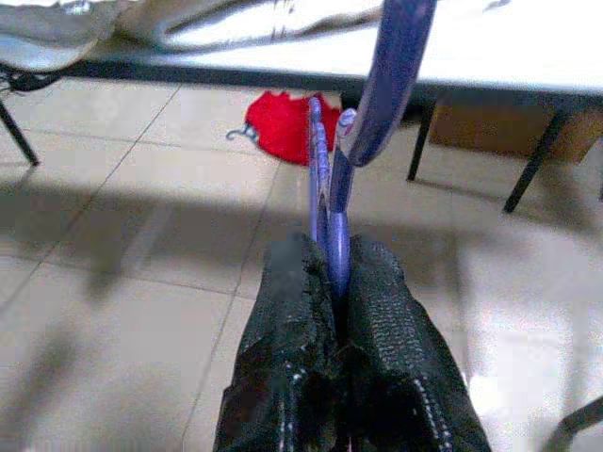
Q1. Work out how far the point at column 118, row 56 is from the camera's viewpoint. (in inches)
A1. Roughly 10.2 in.

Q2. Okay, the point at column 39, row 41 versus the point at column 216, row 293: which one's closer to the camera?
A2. The point at column 39, row 41.

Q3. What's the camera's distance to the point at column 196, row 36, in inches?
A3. Roughly 10.2 in.

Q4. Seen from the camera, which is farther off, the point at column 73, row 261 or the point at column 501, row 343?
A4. The point at column 73, row 261.

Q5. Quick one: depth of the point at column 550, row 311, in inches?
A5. Roughly 35.9 in.

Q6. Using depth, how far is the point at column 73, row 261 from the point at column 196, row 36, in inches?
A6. Roughly 39.3 in.

